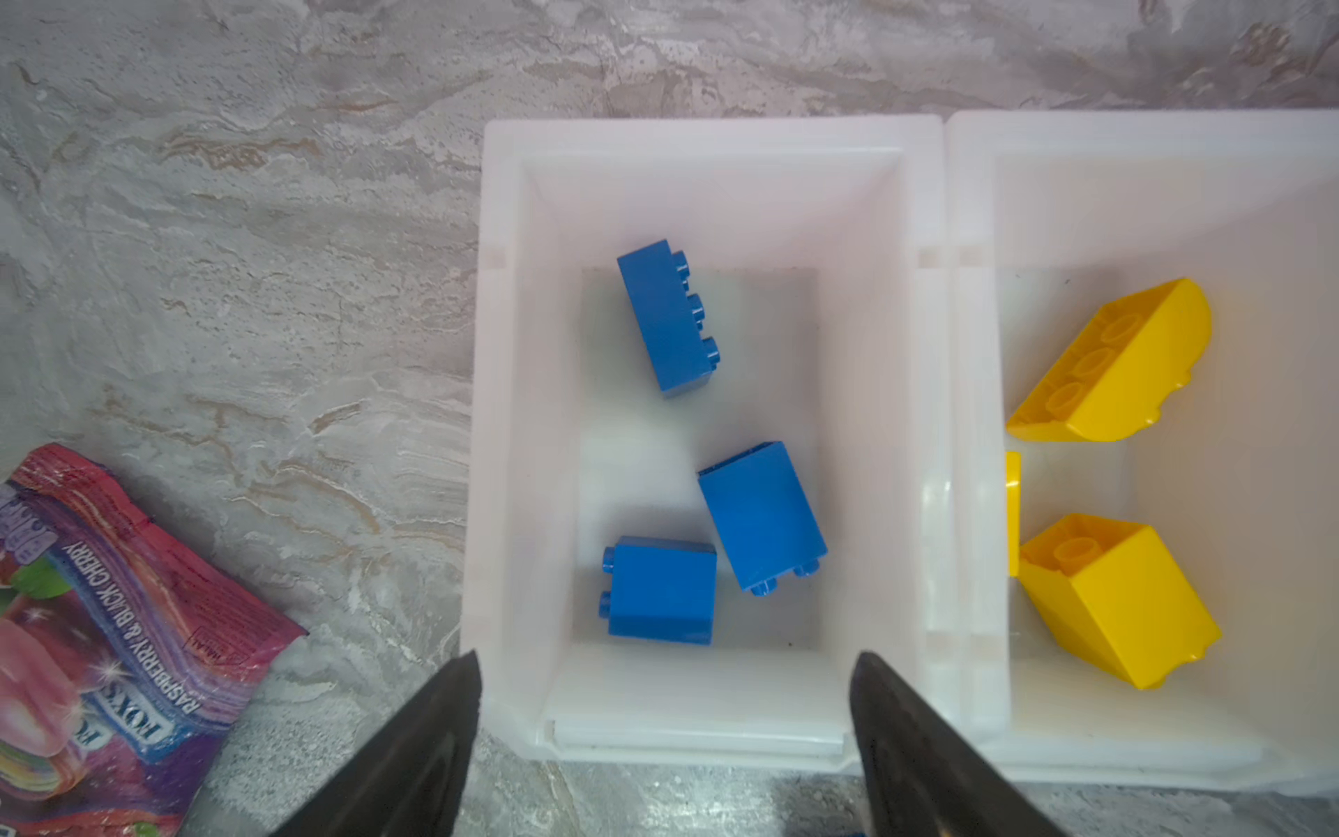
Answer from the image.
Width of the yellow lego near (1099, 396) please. 1.5 inches
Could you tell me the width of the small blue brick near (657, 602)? 1.5 inches
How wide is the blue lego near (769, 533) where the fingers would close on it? 1.2 inches
